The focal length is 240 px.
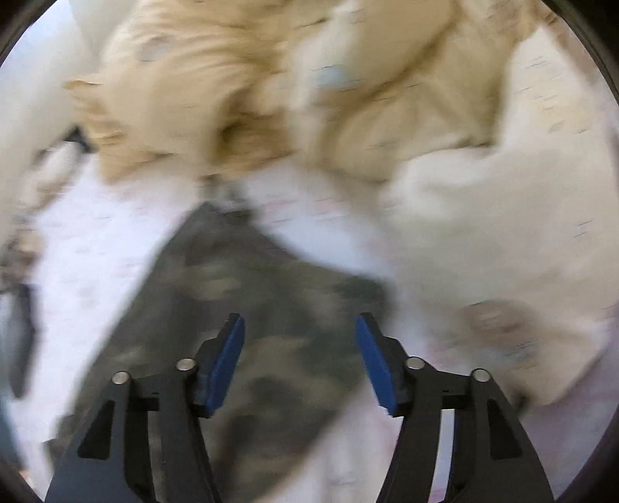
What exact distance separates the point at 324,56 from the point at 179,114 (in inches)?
7.23

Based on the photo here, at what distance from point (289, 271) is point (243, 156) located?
19.0 centimetres

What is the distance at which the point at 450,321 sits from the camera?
0.605ft

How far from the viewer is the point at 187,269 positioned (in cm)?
26.8

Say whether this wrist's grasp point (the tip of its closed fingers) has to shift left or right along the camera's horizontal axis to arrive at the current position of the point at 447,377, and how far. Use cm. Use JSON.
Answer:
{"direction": "right", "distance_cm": 5.0}

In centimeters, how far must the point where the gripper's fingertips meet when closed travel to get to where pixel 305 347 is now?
8.7

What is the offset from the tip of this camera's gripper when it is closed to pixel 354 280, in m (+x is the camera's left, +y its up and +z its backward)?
(-0.051, 0.014, -0.096)

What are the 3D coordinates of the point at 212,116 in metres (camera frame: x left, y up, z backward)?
(0.104, 0.165, -0.230)

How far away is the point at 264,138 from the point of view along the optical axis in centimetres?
31.1

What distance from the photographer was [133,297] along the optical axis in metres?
0.261

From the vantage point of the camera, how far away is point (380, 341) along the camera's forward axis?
0.293ft

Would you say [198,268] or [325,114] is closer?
[325,114]

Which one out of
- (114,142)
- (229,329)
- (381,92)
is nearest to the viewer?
(229,329)

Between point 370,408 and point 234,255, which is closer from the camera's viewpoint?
point 370,408

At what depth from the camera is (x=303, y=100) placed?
0.172 metres

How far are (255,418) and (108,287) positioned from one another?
298 millimetres

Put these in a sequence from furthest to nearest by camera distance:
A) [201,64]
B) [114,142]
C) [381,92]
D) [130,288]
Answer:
[114,142]
[130,288]
[201,64]
[381,92]

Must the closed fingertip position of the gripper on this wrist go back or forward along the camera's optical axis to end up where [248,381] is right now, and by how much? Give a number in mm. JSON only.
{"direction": "forward", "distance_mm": 64}

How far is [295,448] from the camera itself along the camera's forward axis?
15.7 cm

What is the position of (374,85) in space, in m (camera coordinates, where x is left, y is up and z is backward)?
(-0.056, 0.130, -0.140)

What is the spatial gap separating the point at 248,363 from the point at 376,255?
164 millimetres

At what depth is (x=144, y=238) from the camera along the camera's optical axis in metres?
0.310

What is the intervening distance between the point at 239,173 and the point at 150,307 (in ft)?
0.728

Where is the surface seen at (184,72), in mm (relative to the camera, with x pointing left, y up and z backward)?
(133, 212, -185)

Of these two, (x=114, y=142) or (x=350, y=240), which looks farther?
(x=114, y=142)

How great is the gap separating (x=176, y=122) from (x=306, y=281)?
243 mm

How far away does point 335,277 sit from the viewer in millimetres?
231
